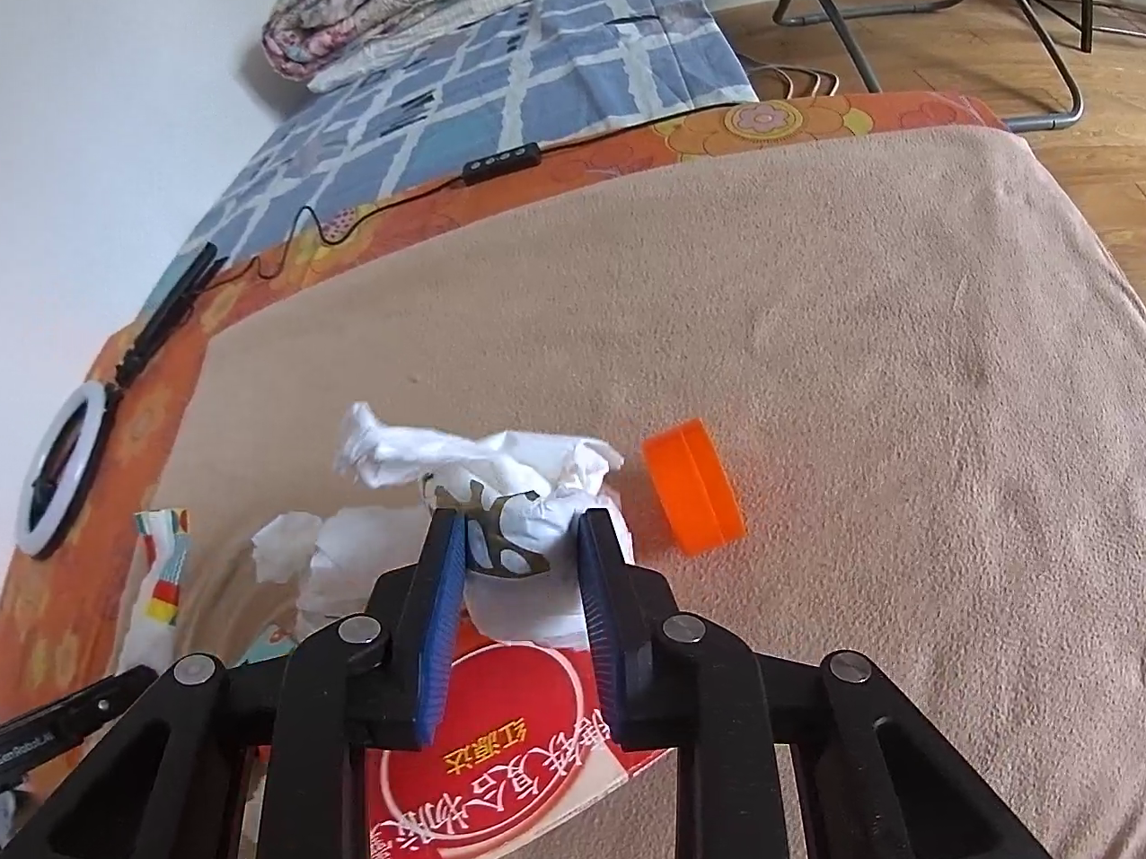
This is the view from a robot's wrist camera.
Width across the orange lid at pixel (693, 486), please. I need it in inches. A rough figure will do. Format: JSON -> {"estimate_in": 1}
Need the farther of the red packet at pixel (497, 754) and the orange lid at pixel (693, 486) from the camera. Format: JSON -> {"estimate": "orange lid"}
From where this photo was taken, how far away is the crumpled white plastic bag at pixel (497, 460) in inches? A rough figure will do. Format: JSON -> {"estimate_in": 5}
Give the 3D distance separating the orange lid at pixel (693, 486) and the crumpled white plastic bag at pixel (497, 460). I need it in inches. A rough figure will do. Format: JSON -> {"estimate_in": 3}
